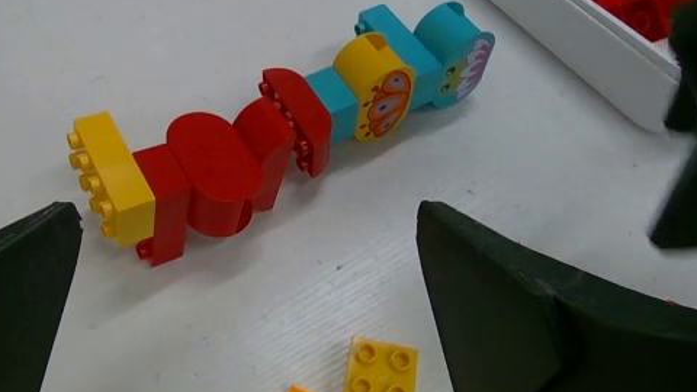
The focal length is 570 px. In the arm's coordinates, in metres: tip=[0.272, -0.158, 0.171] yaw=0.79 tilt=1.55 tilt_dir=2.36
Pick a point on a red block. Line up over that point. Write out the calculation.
Red block: at (156, 161)
Spot straight below the gripper: (271, 389)
Offset right in the picture ≈ -0.053 m
Offset up in the picture ≈ 0.091 m
Picture right, in the arm's axes = (cos(yaw), sin(yaw)) = (cos(0.79), sin(0.79)) = (0.704, 0.710)
Picture up, in the arm's axes = (-sin(yaw), cos(yaw)) = (-0.710, 0.704)
Move = offset right · picture right + offset up · picture up = -0.053 · (0.704, 0.710) + 0.091 · (-0.710, 0.704) = (-0.102, 0.026) m
Goal = tip + move = (0.272, -0.158) + (-0.102, 0.026) = (0.170, -0.132) m
Length of the move = √((-0.102)² + 0.026²) = 0.105 m
Already lined up (within 0.02 m)? 0.105 ≥ 0.02, so no
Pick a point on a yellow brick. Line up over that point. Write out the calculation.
Yellow brick: at (382, 368)
Spot straight below the gripper: (271, 389)
Offset right in the picture ≈ 0.052 m
Offset up in the picture ≈ 0.004 m
Picture right, in the arm's axes = (cos(yaw), sin(yaw)) = (cos(0.79), sin(0.79)) = (0.704, 0.710)
Picture up, in the arm's axes = (-sin(yaw), cos(yaw)) = (-0.710, 0.704)
Move = offset right · picture right + offset up · picture up = 0.052 · (0.704, 0.710) + 0.004 · (-0.710, 0.704) = (0.034, 0.040) m
Goal = tip + move = (0.272, -0.158) + (0.034, 0.040) = (0.306, -0.118) m
Length of the move = √(0.034² + 0.040²) = 0.052 m
Already lined up (within 0.02 m)? 0.052 ≥ 0.02, so no
